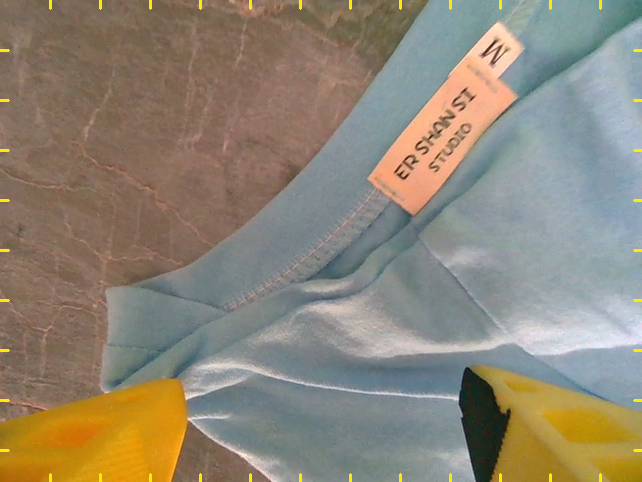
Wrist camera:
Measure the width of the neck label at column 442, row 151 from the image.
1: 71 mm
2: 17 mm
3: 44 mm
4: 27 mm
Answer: 2
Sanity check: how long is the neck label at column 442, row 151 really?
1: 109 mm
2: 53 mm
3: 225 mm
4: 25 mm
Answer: 2
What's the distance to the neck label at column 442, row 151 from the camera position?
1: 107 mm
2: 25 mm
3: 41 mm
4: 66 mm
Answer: 1
